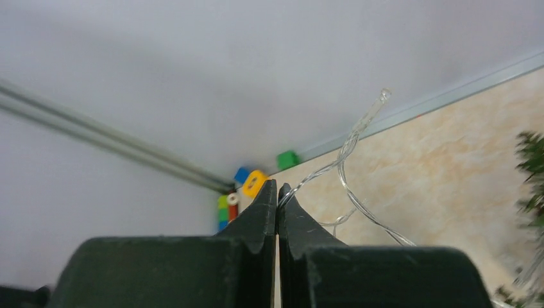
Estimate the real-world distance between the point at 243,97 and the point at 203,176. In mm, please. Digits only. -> 263
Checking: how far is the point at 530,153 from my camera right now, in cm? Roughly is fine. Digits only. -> 21
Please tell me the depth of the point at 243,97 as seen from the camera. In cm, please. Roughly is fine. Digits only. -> 47
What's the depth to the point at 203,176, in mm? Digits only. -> 651
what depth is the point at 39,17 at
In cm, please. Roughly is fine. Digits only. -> 31
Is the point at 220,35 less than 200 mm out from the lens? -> nope
